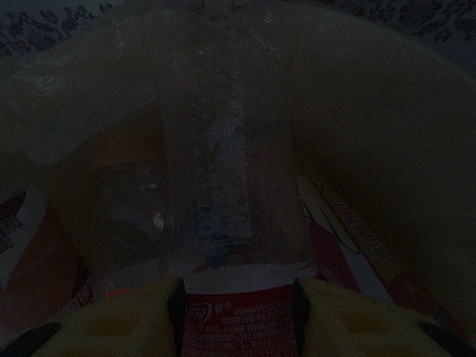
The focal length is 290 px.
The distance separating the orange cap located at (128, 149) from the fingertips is 3.8 inches.
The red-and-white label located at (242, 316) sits 3.5 inches from the camera.
